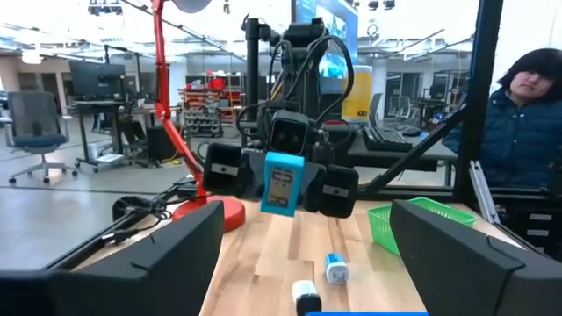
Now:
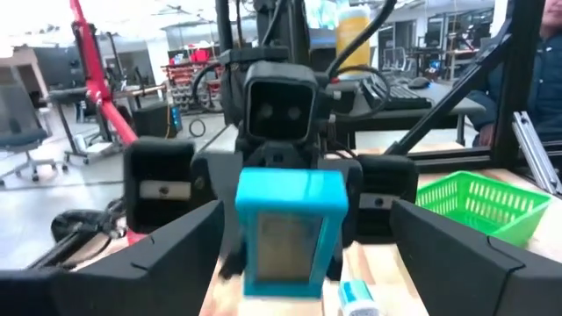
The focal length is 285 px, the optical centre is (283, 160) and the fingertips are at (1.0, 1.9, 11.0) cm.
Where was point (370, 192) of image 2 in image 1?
[330, 185]
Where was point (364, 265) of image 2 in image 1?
[345, 251]
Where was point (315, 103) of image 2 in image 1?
[307, 134]
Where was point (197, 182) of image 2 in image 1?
[242, 165]
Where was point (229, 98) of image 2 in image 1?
[262, 127]
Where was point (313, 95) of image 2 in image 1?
[306, 130]
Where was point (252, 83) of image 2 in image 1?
[275, 120]
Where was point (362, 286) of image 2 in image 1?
[339, 256]
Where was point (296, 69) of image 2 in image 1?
[299, 116]
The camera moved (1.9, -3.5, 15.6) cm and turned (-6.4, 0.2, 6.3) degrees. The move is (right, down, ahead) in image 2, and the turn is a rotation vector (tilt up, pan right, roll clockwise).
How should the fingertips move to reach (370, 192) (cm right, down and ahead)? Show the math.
Match in image 1: (330, 185)
Lens distortion: small
Corrected for the turn = (330, 185) rotated by (6.4, -0.2, -6.3) degrees = (330, 148)
Disparity in y = 148 - 192 = -44 px
Pixels from centre = 148 - 160 = -12 px
Depth = (focal length × move down - pixels from centre × move ahead) / disparity = (285 × (-3.5) - (-12) × 15.6) / (-44) = (-997.5 - (-187.2)) / (-44) = -810.3 / (-44) = 18.4 cm
Right of the camera = (x - centre x) × depth / focal length = (370 - 283) × 18.4 / 285 = 5.6 cm
Down from the camera = (y - centre y) × depth / focal length = (192 - 160) × 18.4 / 285 = 2.1 cm
Offset = (right, down, depth) - fingertips = (5.6, 2.1, 18.4) - (1.0, 1.9, 11.0) = (4.6, 0.2, 7.4) cm
If I closed now, would that point be between the fingertips? no
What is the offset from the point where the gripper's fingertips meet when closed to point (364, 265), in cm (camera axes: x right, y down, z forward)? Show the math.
Match in image 1: (345, 251)
Lens distortion: small
Corrected for the turn = (345, 251) rotated by (6.4, -0.2, -6.3) degrees = (350, 210)
Disparity in y = 210 - 265 = -55 px
Pixels from centre = 210 - 160 = 50 px
Depth = (focal length × move down - pixels from centre × move ahead) / disparity = (285 × (-3.5) - 50 × 15.6) / (-55) = (-997.5 - 780) / (-55) = -1777.5 / (-55) = 32.3 cm
Right of the camera = (x - centre x) × depth / focal length = (364 - 283) × 32.3 / 285 = 9.2 cm
Down from the camera = (y - centre y) × depth / focal length = (265 - 160) × 32.3 / 285 = 11.9 cm
Offset = (right, down, depth) - fingertips = (9.2, 11.9, 32.3) - (1.0, 1.9, 11.0) = (8.2, 10.0, 21.3) cm
If I closed now, would that point be between the fingertips? no
